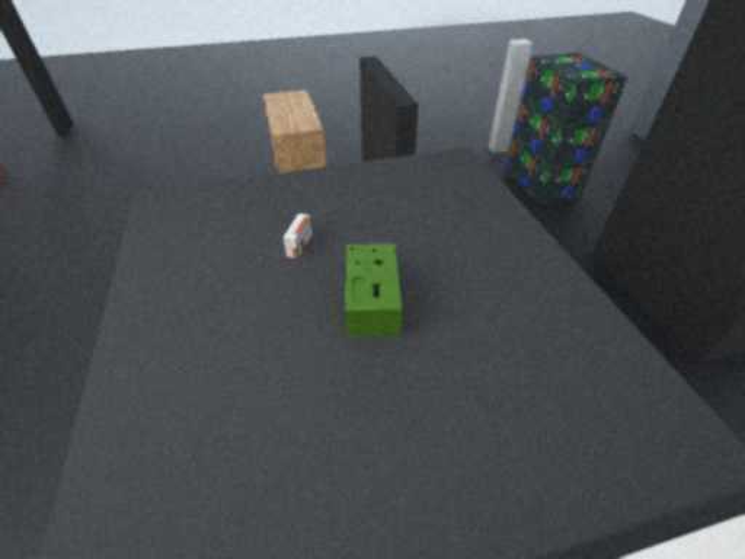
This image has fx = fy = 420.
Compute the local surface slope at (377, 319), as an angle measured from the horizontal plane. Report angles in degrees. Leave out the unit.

90

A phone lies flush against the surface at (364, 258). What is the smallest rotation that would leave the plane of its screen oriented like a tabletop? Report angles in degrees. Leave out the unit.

1

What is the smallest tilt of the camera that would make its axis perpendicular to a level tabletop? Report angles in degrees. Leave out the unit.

46

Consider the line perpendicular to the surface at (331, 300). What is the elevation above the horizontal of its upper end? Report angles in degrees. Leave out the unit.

90

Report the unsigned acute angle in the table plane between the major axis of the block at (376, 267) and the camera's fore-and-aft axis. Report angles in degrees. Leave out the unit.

2

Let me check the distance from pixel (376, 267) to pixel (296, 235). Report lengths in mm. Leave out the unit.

197

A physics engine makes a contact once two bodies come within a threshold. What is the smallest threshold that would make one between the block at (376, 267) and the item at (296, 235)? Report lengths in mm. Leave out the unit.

112

